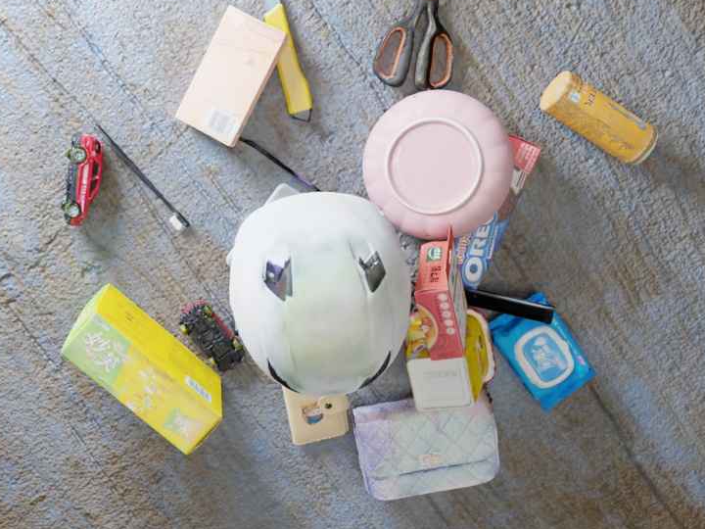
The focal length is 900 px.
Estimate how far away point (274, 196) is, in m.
1.182
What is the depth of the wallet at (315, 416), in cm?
123.5
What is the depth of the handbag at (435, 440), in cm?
123.4
